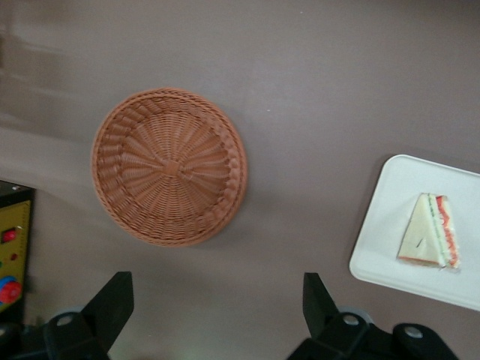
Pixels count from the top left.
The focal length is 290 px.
Is the gripper going to be short of the round reddish-brown wicker basket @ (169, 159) even after moving 200 millimetres in the direction it points?
(A) Yes
(B) No
Answer: A
Which way is the round reddish-brown wicker basket from the fingertips, left or right, and how far?
(A) 128 millimetres right
(B) 128 millimetres left
Answer: B
need the TCP aimed at the round reddish-brown wicker basket, camera frame up or down?
(A) up
(B) down
Answer: A
